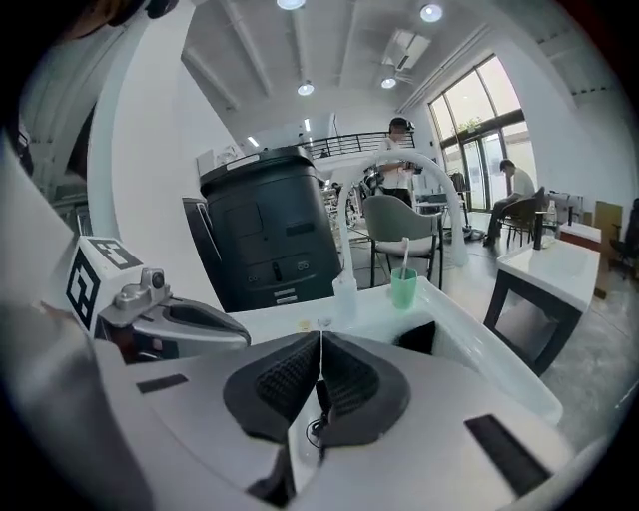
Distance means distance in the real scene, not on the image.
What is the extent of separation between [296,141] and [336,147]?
5.041 feet

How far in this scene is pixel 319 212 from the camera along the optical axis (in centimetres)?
63.4

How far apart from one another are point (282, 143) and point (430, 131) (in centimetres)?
555.5

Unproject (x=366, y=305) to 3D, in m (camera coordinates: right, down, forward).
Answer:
(0.122, 0.141, 0.399)

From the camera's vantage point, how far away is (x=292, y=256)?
630 millimetres

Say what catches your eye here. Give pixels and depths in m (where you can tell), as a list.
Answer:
- seated person [517,189]
- grey chair [398,226]: 0.756 m
- tall dark cabinet [266,234]: 0.591 m
- toothbrush [406,245]: 0.373 m

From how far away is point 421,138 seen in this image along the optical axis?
434.5cm

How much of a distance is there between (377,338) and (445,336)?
162 millimetres

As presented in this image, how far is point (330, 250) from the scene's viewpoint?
2.256 ft

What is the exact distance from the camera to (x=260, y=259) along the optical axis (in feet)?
2.019

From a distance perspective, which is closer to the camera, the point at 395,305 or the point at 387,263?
the point at 395,305

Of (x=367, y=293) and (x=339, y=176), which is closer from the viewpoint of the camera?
(x=367, y=293)

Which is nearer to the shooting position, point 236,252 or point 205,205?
point 236,252

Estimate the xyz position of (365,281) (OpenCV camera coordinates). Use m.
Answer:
(0.458, 0.286, 1.560)

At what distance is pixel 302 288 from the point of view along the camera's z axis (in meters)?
0.671

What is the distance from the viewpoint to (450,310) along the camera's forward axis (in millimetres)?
281

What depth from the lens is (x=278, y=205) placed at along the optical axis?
57.0 cm

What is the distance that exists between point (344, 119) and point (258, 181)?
6199 millimetres
